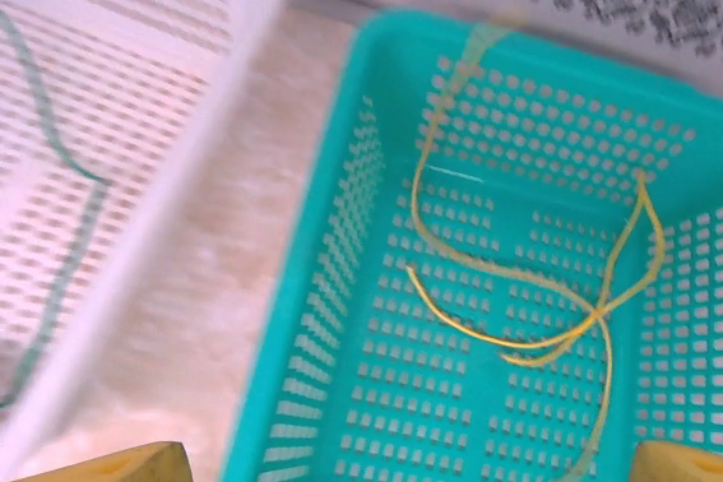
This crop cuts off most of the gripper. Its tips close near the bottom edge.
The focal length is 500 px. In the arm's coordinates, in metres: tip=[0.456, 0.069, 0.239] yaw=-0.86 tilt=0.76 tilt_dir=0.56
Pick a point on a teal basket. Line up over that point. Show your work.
Teal basket: at (364, 240)
Going straight down, the gripper lands at: (357, 442)
Offset right in the image ≈ 0.001 m
Offset up in the image ≈ 0.127 m
Image right, in the arm's axes = (cos(yaw), sin(yaw)) = (cos(-0.86), sin(-0.86)) = (0.652, -0.758)
Image up, in the arm's axes = (-sin(yaw), cos(yaw)) = (0.758, 0.652)
Move = offset right · image right + offset up · image up = 0.001 · (0.652, -0.758) + 0.127 · (0.758, 0.652) = (0.097, 0.082) m
Goal = tip + move = (0.456, 0.069) + (0.097, 0.082) = (0.553, 0.151) m
Distance to move = √(0.097² + 0.082²) = 0.127 m
Lined up before moving (within 0.02 m)? 0.127 ≥ 0.02, so no
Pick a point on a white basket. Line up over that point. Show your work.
White basket: at (156, 185)
Going straight down, the gripper lands at: (357, 442)
Offset right in the image ≈ -0.099 m
Offset up in the image ≈ 0.114 m
Image right, in the arm's axes = (cos(yaw), sin(yaw)) = (cos(-0.86), sin(-0.86)) = (0.652, -0.758)
Image up, in the arm's axes = (-sin(yaw), cos(yaw)) = (0.758, 0.652)
Move = offset right · image right + offset up · image up = -0.099 · (0.652, -0.758) + 0.114 · (0.758, 0.652) = (0.022, 0.149) m
Goal = tip + move = (0.456, 0.069) + (0.022, 0.149) = (0.478, 0.218) m
Distance to move = √(0.022² + 0.149²) = 0.151 m
Lined up before moving (within 0.02 m)? 0.151 ≥ 0.02, so no
